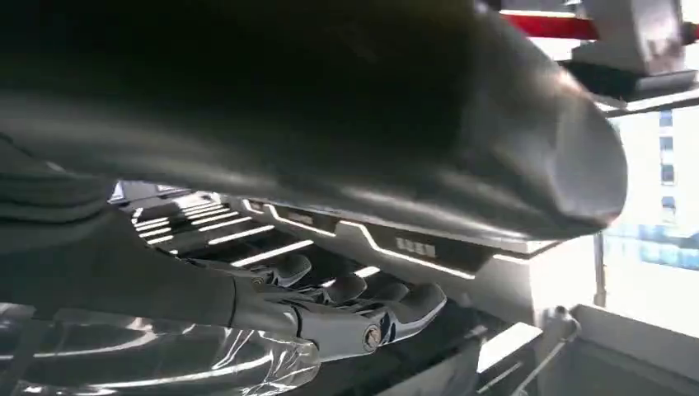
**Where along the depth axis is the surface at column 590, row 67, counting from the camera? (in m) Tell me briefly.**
Looks like 0.951 m.

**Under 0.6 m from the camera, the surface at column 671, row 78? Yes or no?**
no

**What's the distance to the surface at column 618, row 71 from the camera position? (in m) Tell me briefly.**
0.899 m from the camera.

